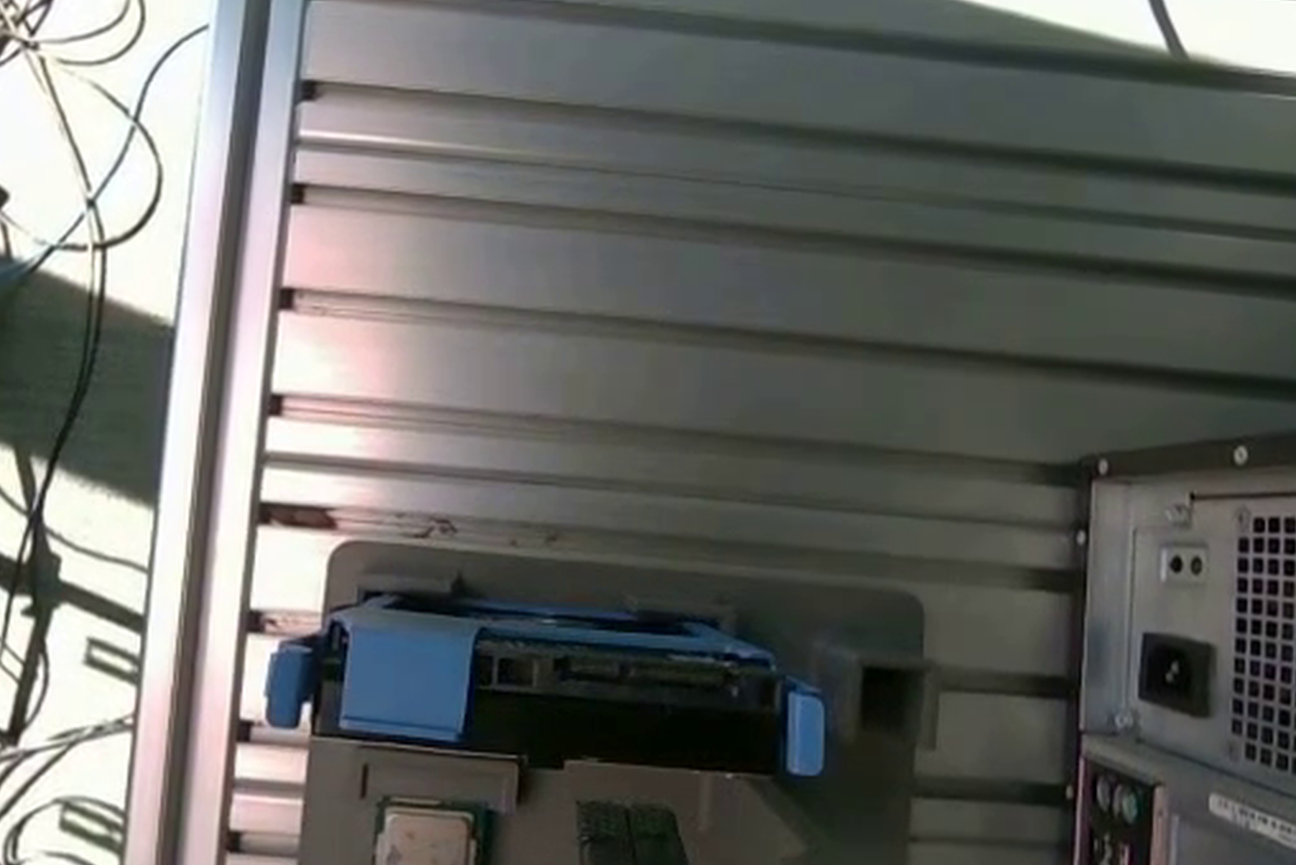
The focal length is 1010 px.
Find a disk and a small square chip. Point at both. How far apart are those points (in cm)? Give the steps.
Disk: at (542, 692), depth ≈ 21.7 cm
Small square chip: at (419, 848), depth ≈ 34.7 cm
Offset in the image plane ≈ 9.5 cm
Depth offset = 34.7 − 21.7 = 13.0 cm
Total distance = √(offset in the image plane² + depth offset²) = √(9.5² + 13.0²) = 16.1 cm
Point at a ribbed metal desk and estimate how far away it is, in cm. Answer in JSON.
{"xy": [764, 220], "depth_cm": 38.2}
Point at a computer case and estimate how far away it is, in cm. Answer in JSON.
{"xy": [1246, 677], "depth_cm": 30.2}
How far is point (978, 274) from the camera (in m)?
0.383
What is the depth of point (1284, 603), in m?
0.290
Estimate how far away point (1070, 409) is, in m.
0.381
